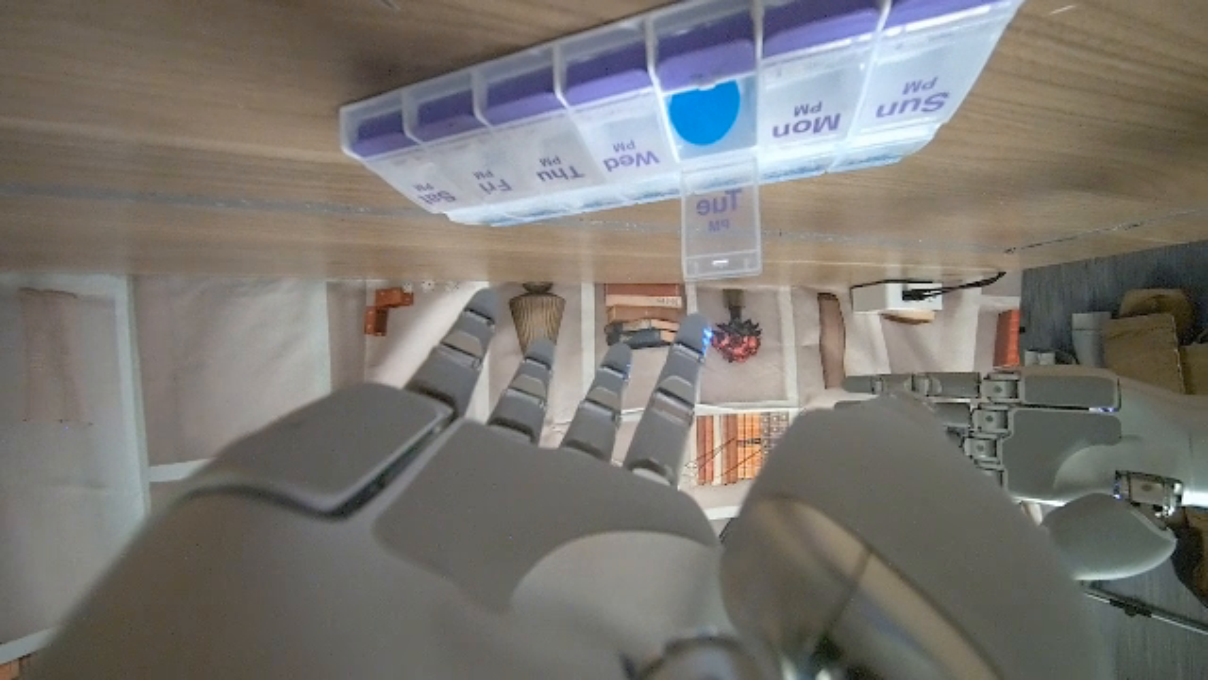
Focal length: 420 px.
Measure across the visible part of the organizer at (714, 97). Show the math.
Physical size ≈ 22.7 cm
Opposite edges: (342, 139), (929, 139)
Size in the image = 929 − 342 = 587 px
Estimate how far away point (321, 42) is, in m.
0.136
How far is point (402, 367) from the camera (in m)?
0.531
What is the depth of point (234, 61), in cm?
14.2
